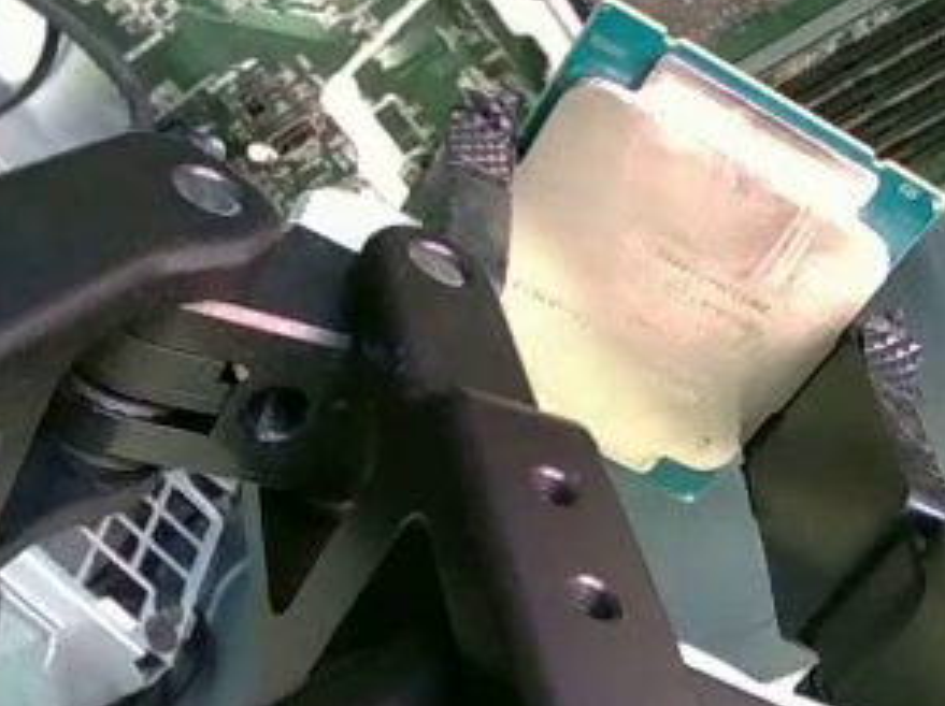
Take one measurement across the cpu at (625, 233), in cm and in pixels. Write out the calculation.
Physical span: about 4.2 cm
Endpoints: (515, 167), (825, 353)
Span in the image = sqrt((825 - 515)^2 + (353 - 167)^2) = 362 px
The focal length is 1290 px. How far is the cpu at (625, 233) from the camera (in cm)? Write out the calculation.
Distance = focal length * physical span / span in the image = 1290 * 4.2 / 362 = 15.0 cm
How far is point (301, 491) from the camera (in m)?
0.109
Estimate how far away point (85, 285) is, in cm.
8.7
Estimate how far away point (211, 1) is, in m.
0.315
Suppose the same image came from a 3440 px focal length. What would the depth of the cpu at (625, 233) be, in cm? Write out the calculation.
Distance = focal length * physical span / span in the image = 3440 * 4.2 / 362 = 39.9 cm
